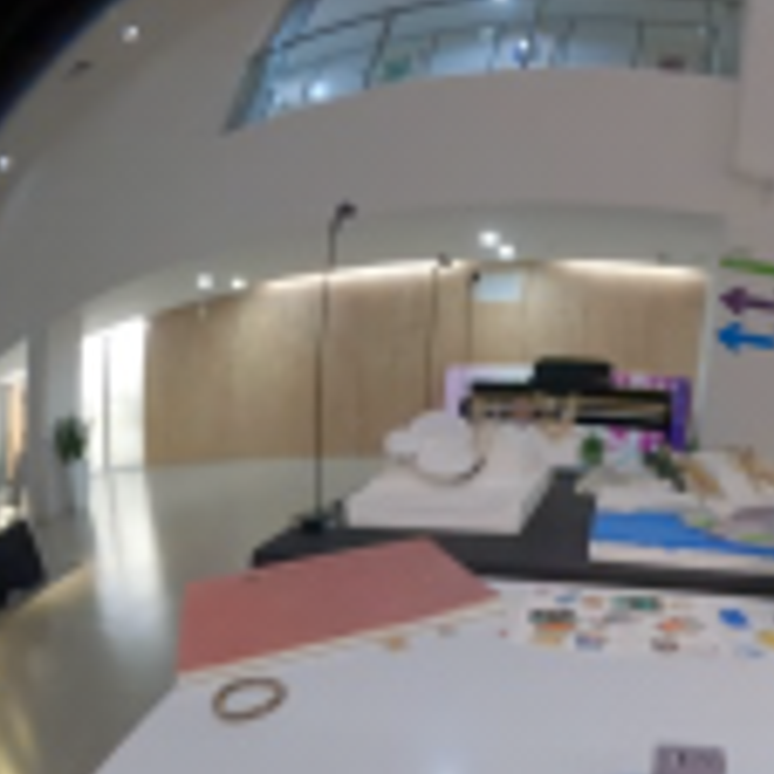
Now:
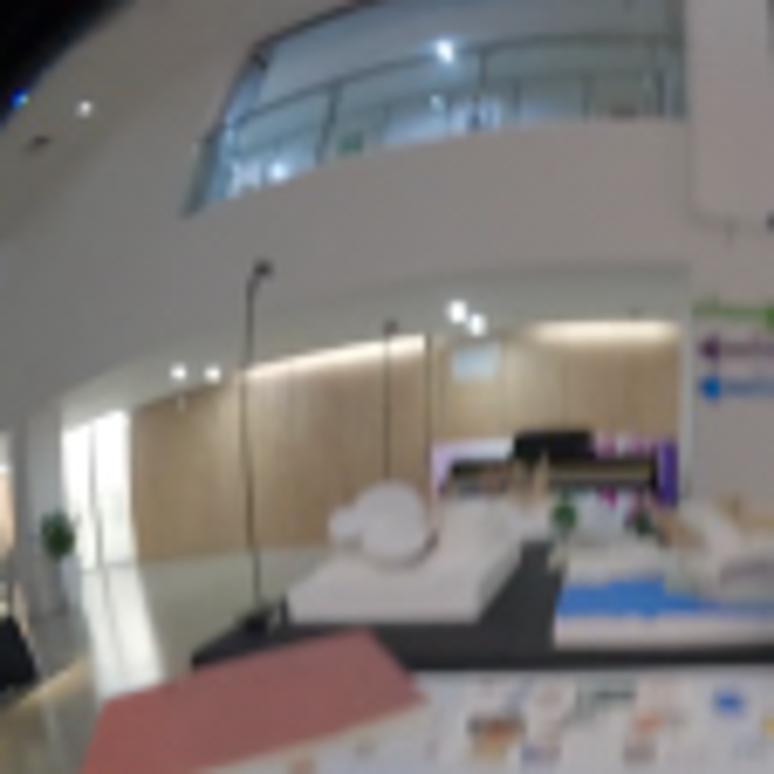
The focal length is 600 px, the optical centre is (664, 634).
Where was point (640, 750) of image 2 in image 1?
[665, 643]
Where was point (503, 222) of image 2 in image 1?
[545, 160]
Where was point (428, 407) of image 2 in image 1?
[448, 328]
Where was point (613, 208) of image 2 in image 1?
[654, 157]
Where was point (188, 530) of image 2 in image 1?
[200, 436]
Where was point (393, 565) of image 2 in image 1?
[443, 482]
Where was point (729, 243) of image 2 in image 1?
[765, 202]
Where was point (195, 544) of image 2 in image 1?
[205, 450]
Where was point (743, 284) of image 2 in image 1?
out of view
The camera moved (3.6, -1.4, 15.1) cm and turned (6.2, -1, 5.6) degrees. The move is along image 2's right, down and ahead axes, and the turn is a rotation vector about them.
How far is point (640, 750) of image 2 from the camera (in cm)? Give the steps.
Match in image 1: (665, 643)
Lens distortion: small
Corrected for the turn = (665, 643) rotated by (-6.2, 1, -5.6) degrees = (680, 708)
Disparity in y = 708 - 750 = -42 px
Pixels from centre = 708 - 634 = 74 px
Depth = (focal length · move down - pixels from centre · move ahead) / disparity = (600 · (-1.4) - 74 · 15.1) / (-42) = (-840 - 1117.4) / (-42) = -1957.4 / (-42) = 46.6 cm
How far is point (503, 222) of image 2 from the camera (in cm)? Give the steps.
Match in image 1: (545, 160)
Lens distortion: too large to triangulate
Depth ≈ 298.4 cm
